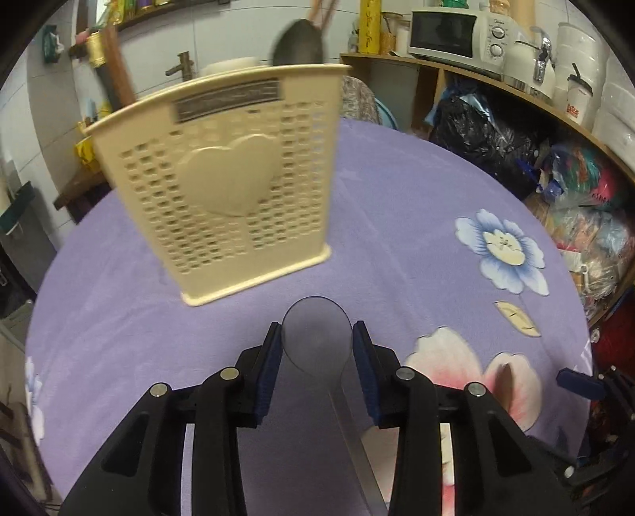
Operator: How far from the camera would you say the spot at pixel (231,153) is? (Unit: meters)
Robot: Roughly 0.11m.
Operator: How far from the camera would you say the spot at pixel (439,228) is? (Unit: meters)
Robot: Roughly 0.24m.
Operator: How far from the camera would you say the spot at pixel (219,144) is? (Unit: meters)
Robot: Roughly 0.10m.
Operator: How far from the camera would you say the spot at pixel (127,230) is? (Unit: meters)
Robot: Roughly 0.24m.
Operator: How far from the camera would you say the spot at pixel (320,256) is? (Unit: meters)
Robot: Roughly 0.21m.
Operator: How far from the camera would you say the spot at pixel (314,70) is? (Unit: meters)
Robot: Roughly 0.09m.
